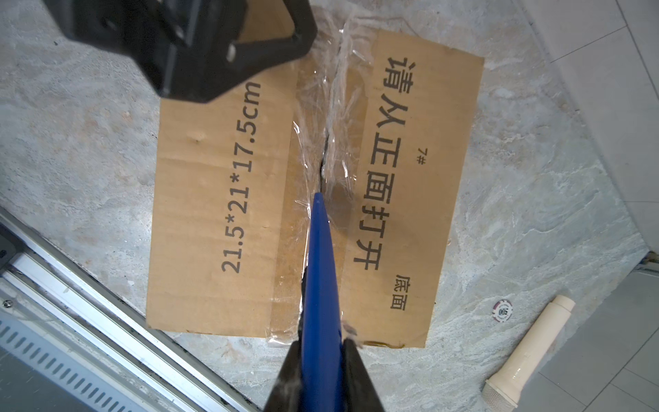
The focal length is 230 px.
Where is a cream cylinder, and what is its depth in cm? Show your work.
Pixel: (509, 379)
Edges: (500, 394), (574, 303)
Span in the image = √((574 - 500)² + (394 - 303)²) = 117 px
Actual span ≈ 20.4 cm
Distance = focal length × actual span / span in the image = 230 × 20.4 / 117 = 40.1 cm
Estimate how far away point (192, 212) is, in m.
0.154
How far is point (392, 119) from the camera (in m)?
0.160
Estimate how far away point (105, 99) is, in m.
0.289
